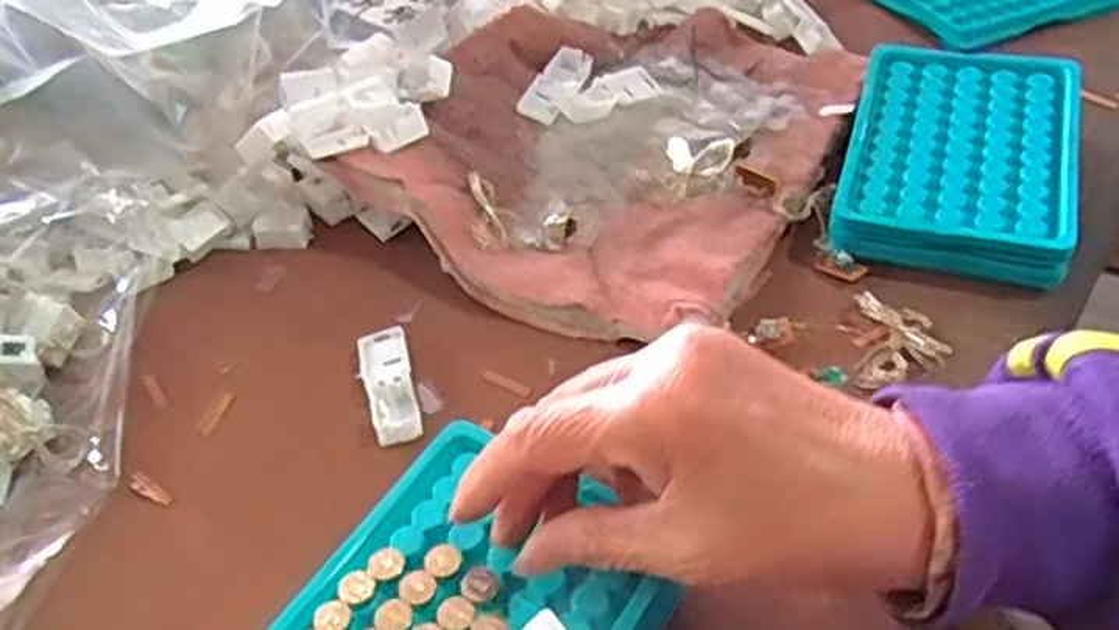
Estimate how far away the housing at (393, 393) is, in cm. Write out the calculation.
Opposite edges: (376, 331), (399, 444)
Real size ≈ 4.7 cm
Size in the image = √((399 − 376)² + (444 − 331)²) = 115 px
Focal length ≈ 990 px
Distance from the camera = focal length × real size ÷ size in the image = 990 × 4.7 ÷ 115 = 40.5 cm
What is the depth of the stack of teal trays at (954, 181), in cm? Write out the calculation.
Opposite edges: (830, 206), (1080, 206)
Real size ≈ 11.4 cm
Size in the image = 1080 − 830 = 250 px
Distance from the camera = focal length × real size ÷ size in the image = 990 × 11.4 ÷ 250 = 45.1 cm
